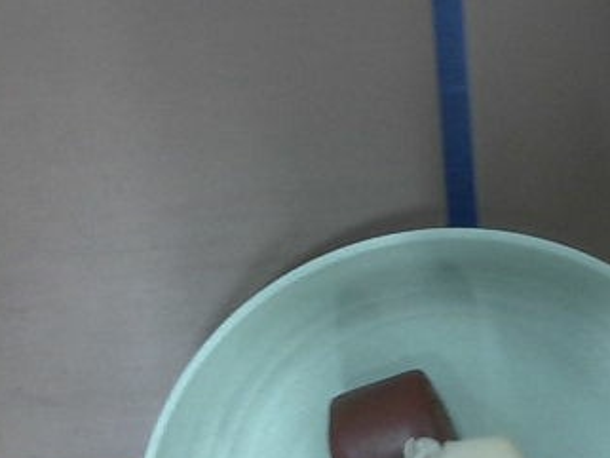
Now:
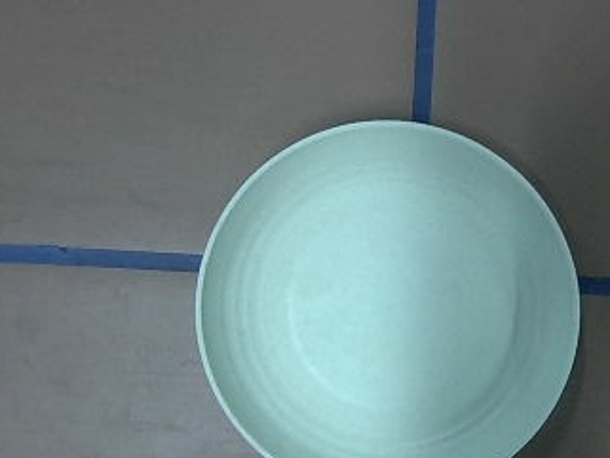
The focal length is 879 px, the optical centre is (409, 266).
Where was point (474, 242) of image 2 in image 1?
[571, 389]
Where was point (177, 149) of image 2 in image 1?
[73, 308]
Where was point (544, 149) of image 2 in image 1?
out of view
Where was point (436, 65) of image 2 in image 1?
[472, 112]
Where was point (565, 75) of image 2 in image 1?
out of view
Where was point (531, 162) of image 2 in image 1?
out of view
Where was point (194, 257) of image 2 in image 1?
out of view
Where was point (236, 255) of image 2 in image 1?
out of view
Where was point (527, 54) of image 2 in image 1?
out of view
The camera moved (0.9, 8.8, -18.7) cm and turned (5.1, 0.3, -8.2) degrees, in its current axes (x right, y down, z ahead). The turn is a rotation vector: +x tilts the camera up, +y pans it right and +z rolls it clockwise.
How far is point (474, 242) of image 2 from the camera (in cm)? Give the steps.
Same point in image 1: (571, 389)
Lens distortion: small
With the camera's turn undone = (571, 389) rotated by (-5.1, -0.3, 8.2) degrees = (544, 492)
Disparity in y = 492 - 242 = 250 px
Pixels from centre = 492 - 266 = 226 px
Depth = (focal length * move down - pixels from centre * move ahead) / disparity = (879 * 8.8 - 226 * (-18.7)) / 250 = (7735.2 - (-4226.2)) / 250 = 11961.4 / 250 = 47.8 cm
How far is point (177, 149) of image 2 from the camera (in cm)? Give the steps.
Same point in image 1: (73, 308)
Lens distortion: small
With the camera's turn undone = (73, 308) rotated by (-5.1, -0.3, 8.2) degrees = (58, 338)
Disparity in y = 338 - 149 = 189 px
Pixels from centre = 338 - 266 = 72 px
Depth = (focal length * move down - pixels from centre * move ahead) / disparity = (879 * 8.8 - 72 * (-18.7)) / 189 = (7735.2 - (-1346.4)) / 189 = 9081.6 / 189 = 48.1 cm
